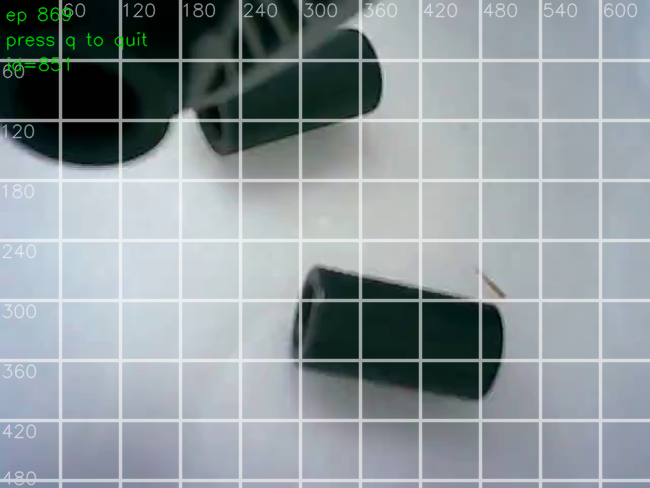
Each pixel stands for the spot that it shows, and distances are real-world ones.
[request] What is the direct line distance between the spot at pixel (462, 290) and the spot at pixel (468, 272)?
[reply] I get 0.9 centimeters.
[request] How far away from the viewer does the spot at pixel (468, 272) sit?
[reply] Roughly 21.1 centimeters.
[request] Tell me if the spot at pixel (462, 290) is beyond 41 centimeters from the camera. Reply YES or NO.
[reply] NO.
